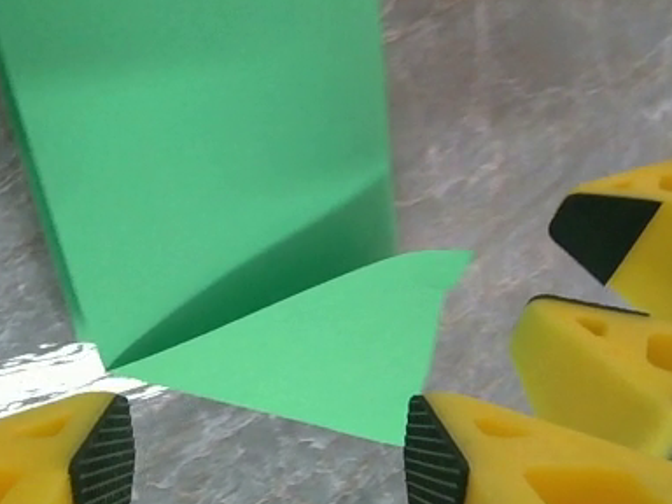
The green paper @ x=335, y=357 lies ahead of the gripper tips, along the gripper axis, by 0.08 meters.
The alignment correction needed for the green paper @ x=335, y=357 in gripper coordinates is 0.02 meters to the right and 0.05 meters down.
